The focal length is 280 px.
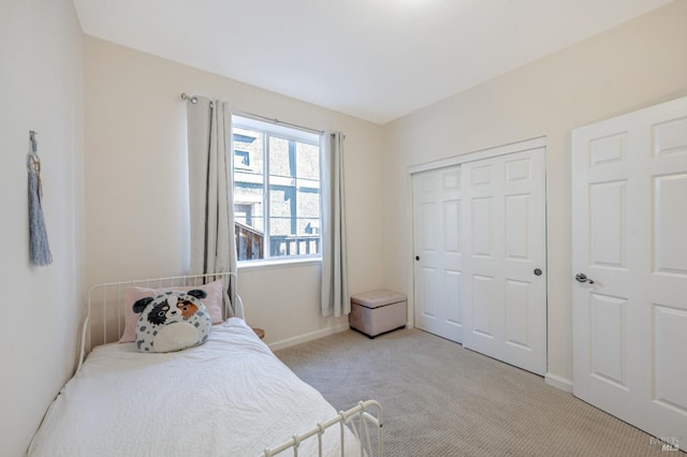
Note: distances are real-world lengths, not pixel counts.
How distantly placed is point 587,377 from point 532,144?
1.86 metres

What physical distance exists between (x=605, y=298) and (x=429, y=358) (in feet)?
4.88

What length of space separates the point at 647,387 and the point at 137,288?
11.2 ft

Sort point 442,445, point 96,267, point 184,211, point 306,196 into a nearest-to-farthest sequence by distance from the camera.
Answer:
point 442,445, point 96,267, point 184,211, point 306,196

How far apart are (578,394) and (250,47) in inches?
144

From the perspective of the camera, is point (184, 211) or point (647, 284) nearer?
point (647, 284)

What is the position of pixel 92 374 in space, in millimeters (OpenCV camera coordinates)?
(-1337, 782, 1480)

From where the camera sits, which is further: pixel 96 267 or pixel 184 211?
pixel 184 211

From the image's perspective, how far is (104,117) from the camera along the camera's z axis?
2078mm

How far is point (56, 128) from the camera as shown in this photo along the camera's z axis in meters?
1.44

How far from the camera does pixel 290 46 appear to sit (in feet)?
7.13

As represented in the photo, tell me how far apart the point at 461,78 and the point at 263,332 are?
3.03 metres

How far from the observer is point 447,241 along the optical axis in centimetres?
319

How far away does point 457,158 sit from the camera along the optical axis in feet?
9.79

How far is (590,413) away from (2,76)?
347 cm

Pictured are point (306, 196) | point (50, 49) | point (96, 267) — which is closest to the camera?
point (50, 49)

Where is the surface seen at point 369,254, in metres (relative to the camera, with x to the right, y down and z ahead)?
(0.36, 0.36, 3.77)

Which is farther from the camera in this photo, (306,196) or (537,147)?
(306,196)

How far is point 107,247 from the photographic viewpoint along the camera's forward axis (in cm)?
208

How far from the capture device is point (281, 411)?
3.82ft

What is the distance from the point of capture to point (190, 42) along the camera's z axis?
2133 millimetres

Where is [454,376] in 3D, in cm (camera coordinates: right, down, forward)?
(97, 128, 241)

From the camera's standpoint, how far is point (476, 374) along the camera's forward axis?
2426mm
